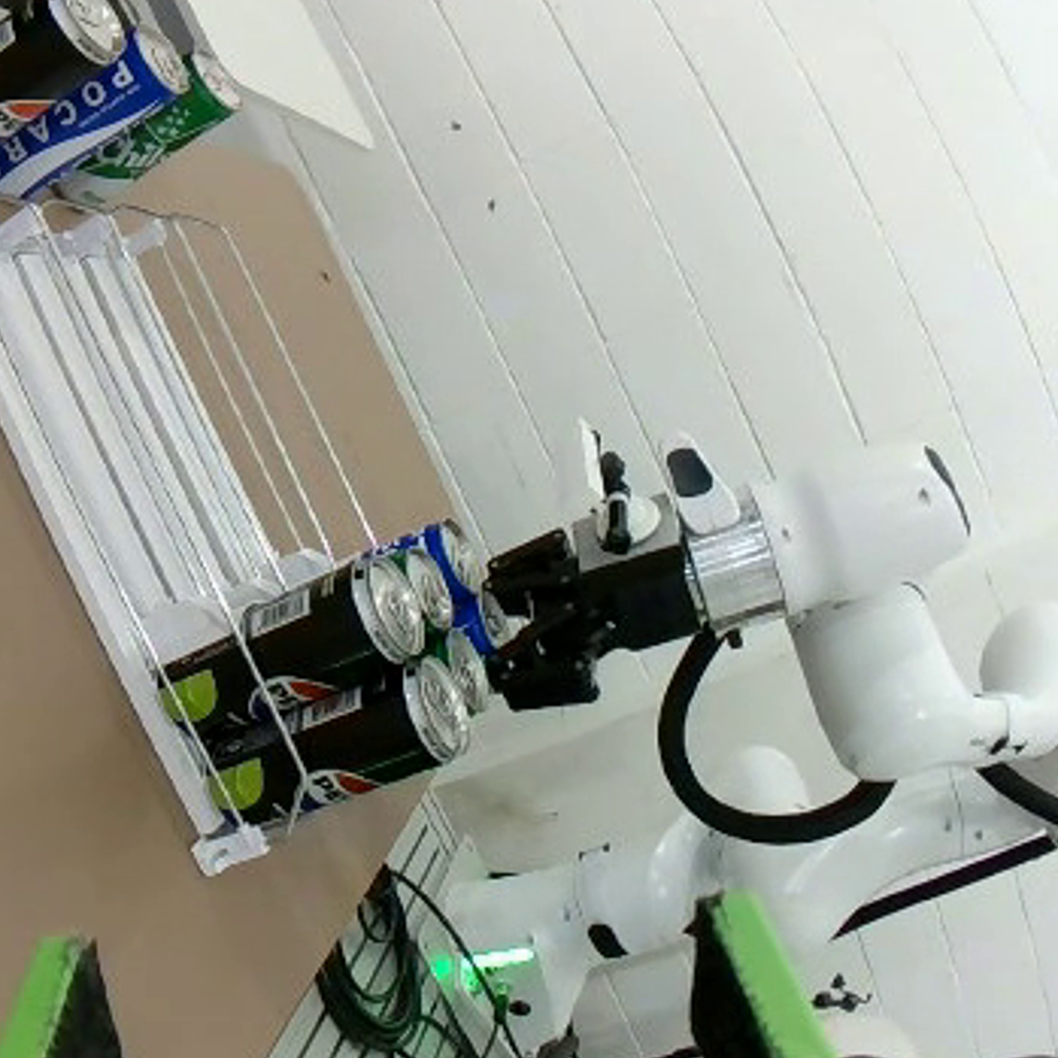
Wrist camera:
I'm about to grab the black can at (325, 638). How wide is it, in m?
0.054 m

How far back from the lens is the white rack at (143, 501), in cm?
62.4 cm

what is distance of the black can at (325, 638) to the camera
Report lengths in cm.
52.6 cm

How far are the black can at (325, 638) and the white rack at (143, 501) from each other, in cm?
17.0 cm

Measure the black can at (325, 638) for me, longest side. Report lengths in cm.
14.0 cm

